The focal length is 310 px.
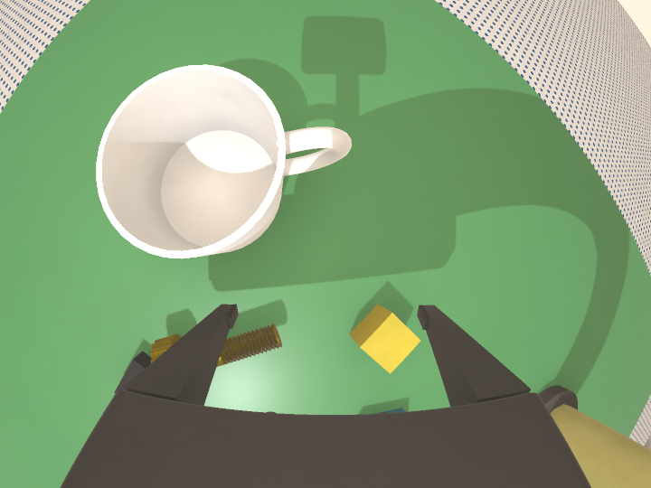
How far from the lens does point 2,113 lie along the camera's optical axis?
0.16 m

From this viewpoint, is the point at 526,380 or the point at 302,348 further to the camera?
the point at 526,380

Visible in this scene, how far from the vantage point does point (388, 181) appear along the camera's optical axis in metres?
0.21

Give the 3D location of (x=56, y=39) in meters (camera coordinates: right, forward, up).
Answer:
(-0.251, 0.167, 0.191)

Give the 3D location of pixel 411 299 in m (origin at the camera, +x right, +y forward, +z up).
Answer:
(0.062, 0.215, -0.040)

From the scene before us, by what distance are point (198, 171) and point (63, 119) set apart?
0.14 metres

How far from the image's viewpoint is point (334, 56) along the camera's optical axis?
0.21m

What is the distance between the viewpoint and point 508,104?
232mm

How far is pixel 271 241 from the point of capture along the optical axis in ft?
0.66

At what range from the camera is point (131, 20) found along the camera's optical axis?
0.592ft

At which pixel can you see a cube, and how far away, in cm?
(384, 338), 18.2 cm

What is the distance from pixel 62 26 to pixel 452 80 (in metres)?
1.79

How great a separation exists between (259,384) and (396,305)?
11.1 cm

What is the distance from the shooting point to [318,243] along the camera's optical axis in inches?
8.08

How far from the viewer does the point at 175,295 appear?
0.624ft

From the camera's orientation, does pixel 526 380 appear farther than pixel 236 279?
Yes

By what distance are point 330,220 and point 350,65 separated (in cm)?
12.0

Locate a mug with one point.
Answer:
(202, 162)
